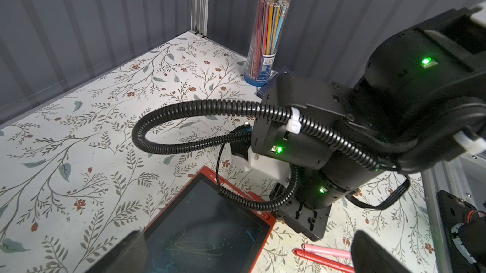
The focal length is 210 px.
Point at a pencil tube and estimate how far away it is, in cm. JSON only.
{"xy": [272, 2], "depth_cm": 42.4}
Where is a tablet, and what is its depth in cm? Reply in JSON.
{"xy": [206, 238], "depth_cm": 28.9}
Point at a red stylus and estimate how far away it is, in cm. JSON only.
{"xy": [300, 252], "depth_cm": 30.1}
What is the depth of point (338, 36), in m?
0.552
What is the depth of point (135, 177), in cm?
32.8
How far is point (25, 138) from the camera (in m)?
0.331
